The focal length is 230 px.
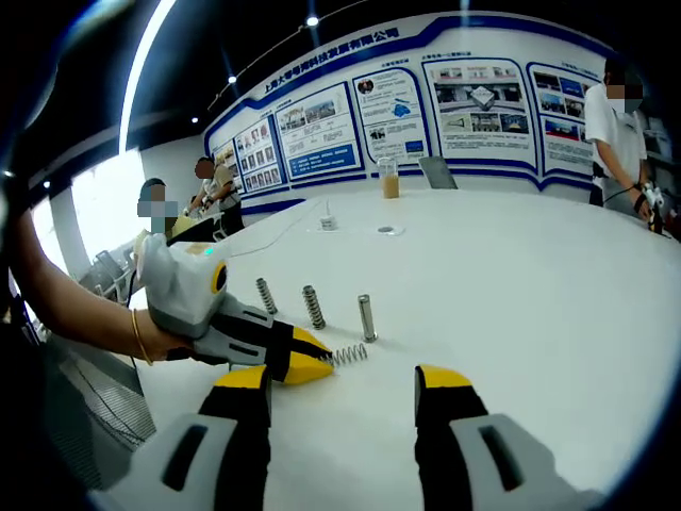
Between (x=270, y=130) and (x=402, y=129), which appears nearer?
(x=402, y=129)

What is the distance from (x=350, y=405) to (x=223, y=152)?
4.58m

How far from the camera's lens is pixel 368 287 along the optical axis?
0.34 meters

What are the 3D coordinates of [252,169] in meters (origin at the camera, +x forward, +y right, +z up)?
(3.241, -1.506, 1.540)

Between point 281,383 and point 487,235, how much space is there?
47.9cm

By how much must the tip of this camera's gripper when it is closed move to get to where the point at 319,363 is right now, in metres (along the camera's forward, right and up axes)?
(0.070, -0.027, -0.033)

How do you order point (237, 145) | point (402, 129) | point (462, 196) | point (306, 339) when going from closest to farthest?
1. point (306, 339)
2. point (462, 196)
3. point (402, 129)
4. point (237, 145)

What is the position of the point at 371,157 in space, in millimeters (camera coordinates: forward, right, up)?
(2184, 295, 1132)

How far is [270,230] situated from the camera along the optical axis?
0.79 m

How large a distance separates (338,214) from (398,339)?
62.8 centimetres

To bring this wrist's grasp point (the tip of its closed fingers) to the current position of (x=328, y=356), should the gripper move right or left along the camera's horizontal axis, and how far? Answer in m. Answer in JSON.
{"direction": "left", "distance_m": 0.021}

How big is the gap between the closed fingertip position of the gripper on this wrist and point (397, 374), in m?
0.09

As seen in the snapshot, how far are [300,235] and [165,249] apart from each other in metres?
0.53

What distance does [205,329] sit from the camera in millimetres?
157

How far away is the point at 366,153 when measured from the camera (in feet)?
7.20

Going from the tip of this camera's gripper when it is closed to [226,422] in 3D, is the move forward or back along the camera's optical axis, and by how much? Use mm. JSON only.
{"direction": "back", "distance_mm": 74}

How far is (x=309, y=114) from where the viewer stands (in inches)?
89.14

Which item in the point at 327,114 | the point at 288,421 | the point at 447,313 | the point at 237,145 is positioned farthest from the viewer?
the point at 237,145

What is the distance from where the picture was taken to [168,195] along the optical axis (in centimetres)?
331.5

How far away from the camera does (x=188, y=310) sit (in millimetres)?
135

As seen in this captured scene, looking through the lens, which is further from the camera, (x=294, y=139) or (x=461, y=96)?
(x=294, y=139)

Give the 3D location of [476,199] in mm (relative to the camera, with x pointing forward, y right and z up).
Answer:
(707, 492, 238)

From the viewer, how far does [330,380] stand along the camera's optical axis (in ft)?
0.65

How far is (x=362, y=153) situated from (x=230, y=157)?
105.05 inches

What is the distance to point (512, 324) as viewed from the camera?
0.20 m

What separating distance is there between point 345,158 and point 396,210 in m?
1.94

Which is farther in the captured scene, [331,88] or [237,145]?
[237,145]
